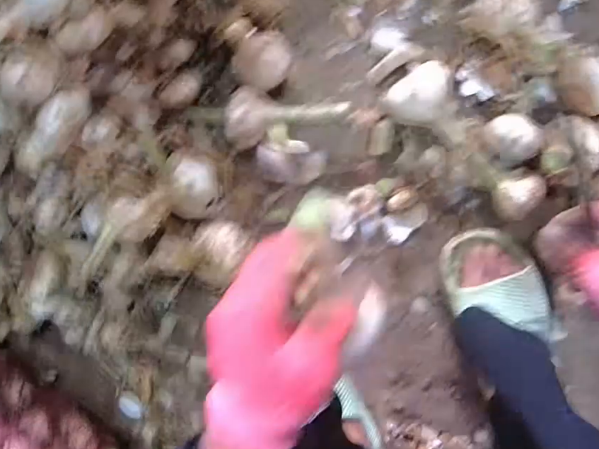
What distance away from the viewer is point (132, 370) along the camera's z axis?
53.6 cm

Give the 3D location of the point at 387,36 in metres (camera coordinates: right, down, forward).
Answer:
(0.079, -0.181, 0.384)

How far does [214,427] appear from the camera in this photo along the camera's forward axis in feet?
0.736

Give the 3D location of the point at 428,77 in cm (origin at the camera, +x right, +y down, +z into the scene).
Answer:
(11.1, -13.1, 35.6)

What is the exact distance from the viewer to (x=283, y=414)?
0.691 feet

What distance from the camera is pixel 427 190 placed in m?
0.415

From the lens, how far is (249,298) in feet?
0.714

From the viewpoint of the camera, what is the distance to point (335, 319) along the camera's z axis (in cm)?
22.3

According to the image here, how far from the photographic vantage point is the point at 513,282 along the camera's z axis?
0.388 m

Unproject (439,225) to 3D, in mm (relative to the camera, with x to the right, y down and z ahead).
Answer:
(142, 1, 428)

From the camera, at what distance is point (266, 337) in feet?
0.697

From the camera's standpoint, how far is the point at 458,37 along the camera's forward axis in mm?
371

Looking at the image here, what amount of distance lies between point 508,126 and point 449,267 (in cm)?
15.2
